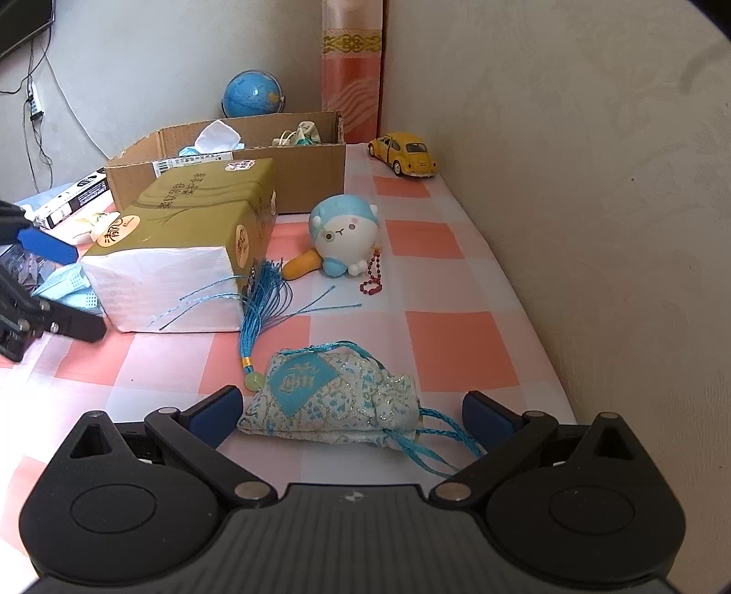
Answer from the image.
I want to know how far the yellow toy car at (405,153) is from the blue-and-white embroidered sachet at (334,398).
a) 598 millimetres b) 316 millimetres
b
Find the true width of the round blue-and-white plush toy at (343,233).
a) 28 millimetres b) 43 millimetres
b
Farther one, the yellow toy car at (405,153) or the blue-and-white embroidered sachet at (334,398)?
a) the blue-and-white embroidered sachet b) the yellow toy car
b
